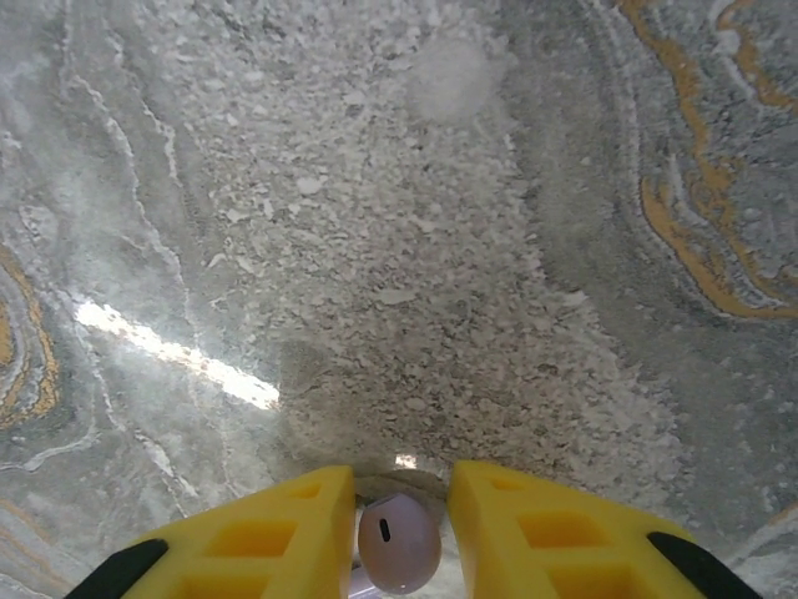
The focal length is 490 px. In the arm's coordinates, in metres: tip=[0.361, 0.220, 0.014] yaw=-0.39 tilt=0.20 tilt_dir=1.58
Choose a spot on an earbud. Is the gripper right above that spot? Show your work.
Earbud: at (397, 535)
Spot straight below the gripper: (406, 484)
Error right in the image ~ 0.000 m
Error up in the image ~ -0.007 m
Image right, in the arm's axes = (cos(yaw), sin(yaw)) = (cos(-0.39), sin(-0.39)) = (0.925, -0.380)
Image up, in the arm's axes = (-sin(yaw), cos(yaw)) = (0.380, 0.925)
Move = error right * image right + error up * image up = 0.000 * (0.925, -0.380) + (-0.007) * (0.380, 0.925) = (-0.003, -0.006) m
Goal = tip + move = (0.361, 0.220) + (-0.003, -0.006) = (0.358, 0.214) m
Length of the move = sqrt((-0.003)**2 + (-0.006)**2) = 0.007 m
Lined up (within 0.02 m)? 0.007 < 0.02, so yes
